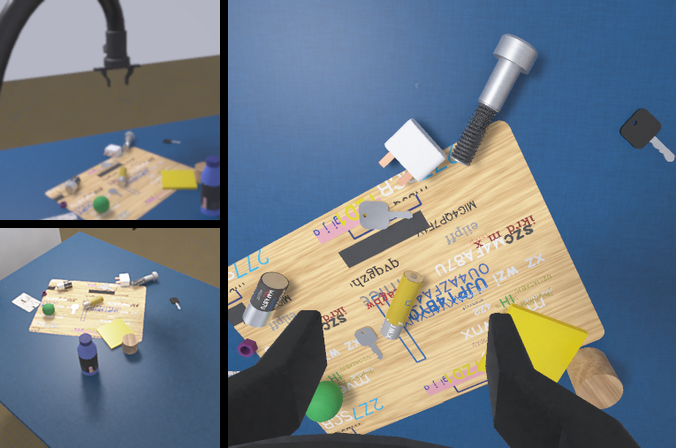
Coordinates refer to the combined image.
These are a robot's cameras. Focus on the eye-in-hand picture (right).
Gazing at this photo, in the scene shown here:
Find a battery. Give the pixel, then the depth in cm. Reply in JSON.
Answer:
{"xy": [401, 304], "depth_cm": 33.2}

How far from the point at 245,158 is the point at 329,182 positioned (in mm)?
75

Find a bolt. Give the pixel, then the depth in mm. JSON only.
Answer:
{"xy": [495, 93], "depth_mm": 263}

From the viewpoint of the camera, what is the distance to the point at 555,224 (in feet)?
1.066

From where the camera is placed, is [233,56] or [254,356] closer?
[233,56]

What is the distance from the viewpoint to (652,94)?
286 mm

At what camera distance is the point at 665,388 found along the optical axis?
390mm

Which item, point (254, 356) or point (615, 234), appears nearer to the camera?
point (615, 234)

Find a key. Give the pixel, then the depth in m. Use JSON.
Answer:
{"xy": [379, 215], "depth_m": 0.320}

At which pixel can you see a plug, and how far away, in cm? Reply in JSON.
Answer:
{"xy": [413, 152], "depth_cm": 28.0}

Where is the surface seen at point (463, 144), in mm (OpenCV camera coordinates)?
(9, -65, 282)

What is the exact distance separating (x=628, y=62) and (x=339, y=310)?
0.348 metres

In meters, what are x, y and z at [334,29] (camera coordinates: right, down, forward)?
(-0.093, -0.153, 0.273)

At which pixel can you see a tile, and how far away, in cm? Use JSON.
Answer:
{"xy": [545, 341], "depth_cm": 36.1}

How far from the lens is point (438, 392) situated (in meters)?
0.395

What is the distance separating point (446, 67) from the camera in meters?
0.281

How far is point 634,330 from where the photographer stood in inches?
14.32

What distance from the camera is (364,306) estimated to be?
35.8 centimetres

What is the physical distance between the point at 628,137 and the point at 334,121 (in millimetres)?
251

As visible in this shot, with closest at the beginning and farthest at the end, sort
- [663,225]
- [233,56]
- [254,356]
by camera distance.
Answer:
[233,56], [663,225], [254,356]

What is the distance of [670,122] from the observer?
293 millimetres

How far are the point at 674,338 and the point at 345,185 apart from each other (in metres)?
0.370
